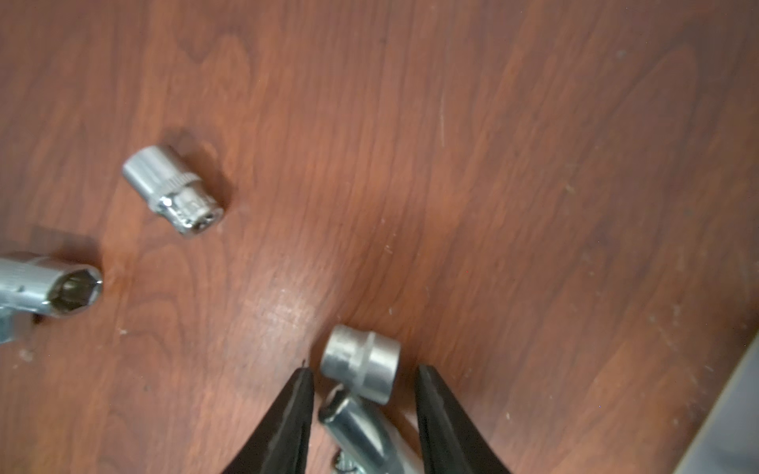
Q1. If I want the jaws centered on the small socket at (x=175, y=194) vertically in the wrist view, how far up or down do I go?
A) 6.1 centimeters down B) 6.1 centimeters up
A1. B)

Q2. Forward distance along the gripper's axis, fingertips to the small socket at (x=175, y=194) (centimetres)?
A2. 1.6 centimeters.

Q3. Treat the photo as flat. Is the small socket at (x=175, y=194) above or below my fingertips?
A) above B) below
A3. A)

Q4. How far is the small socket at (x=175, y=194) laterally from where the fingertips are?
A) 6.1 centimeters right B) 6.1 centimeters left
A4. B)

